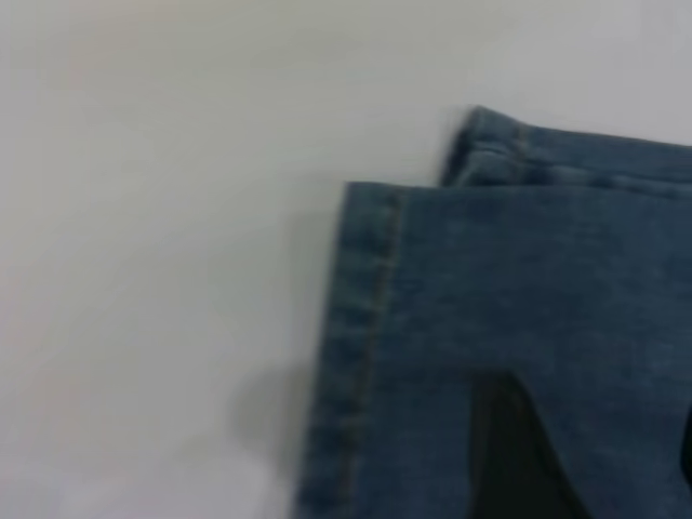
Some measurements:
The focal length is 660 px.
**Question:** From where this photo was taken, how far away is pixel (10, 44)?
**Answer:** 21.7 centimetres.

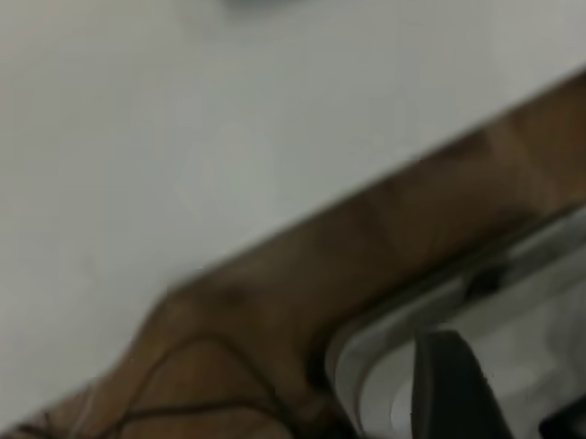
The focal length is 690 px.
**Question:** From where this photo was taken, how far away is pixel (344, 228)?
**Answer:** 117.5 centimetres.

